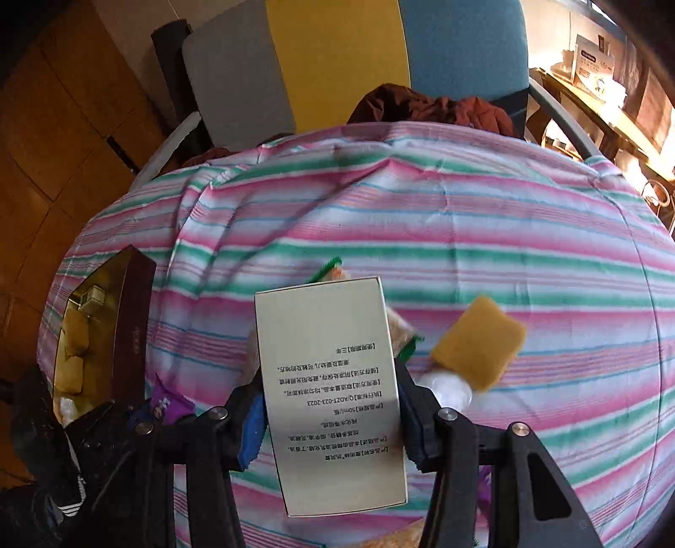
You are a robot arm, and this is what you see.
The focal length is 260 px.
the dark red-brown cloth at pixel (426, 105) camera range ... 0.371 m.
the point at (170, 221) behind the point at (314, 477) (depth) ... 0.284 m.
the point at (533, 179) to the dark red-brown cloth at pixel (426, 105) dist ... 0.256 m.
estimated depth of the point at (160, 160) ... 0.614 m.
the point at (170, 221) → the point at (141, 209) length ... 0.157 m.
measured depth of the point at (141, 209) ... 0.418 m.
3D dist the point at (160, 160) to the point at (371, 267) ... 0.803 m.
distance from camera to the point at (139, 191) ... 0.423 m.
